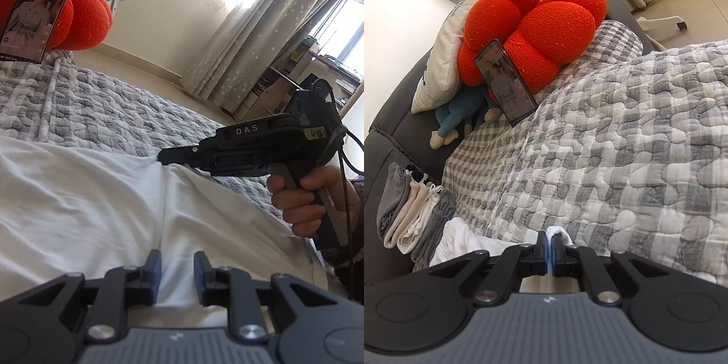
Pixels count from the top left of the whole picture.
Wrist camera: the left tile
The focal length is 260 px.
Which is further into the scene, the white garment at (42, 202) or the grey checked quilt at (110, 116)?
grey checked quilt
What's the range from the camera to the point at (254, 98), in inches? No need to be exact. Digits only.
99
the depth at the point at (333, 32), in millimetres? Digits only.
2188
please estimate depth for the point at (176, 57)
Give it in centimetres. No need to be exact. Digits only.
228
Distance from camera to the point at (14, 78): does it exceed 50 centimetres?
no
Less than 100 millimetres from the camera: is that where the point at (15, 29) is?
no
